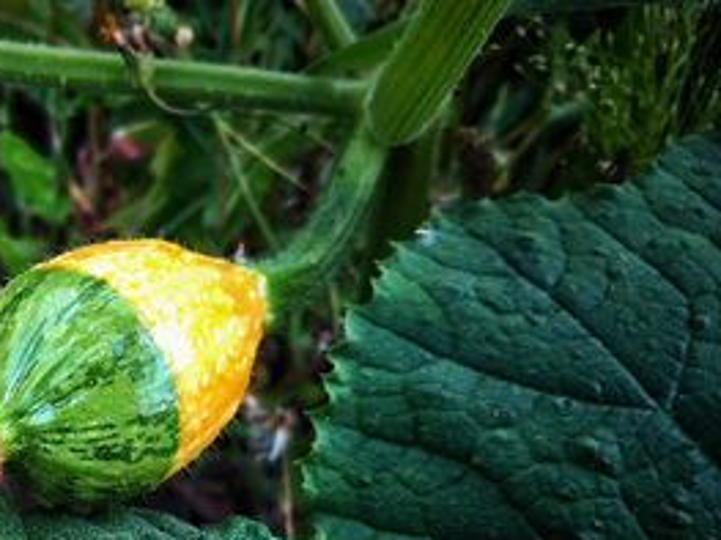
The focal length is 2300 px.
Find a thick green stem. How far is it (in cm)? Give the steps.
Pixel: (327, 228)
Edges: (275, 319), (376, 143)
Size in the image = √((376 - 275)² + (319 - 143)²) = 203 px
Real size ≈ 3.8 cm
Distance = focal length × real size / size in the image = 2300 × 3.8 / 203 = 43.1 cm
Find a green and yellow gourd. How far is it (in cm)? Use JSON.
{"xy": [45, 409], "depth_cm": 36.4}
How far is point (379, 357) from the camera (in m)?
0.385
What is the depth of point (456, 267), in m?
0.389
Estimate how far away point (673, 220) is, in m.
0.379
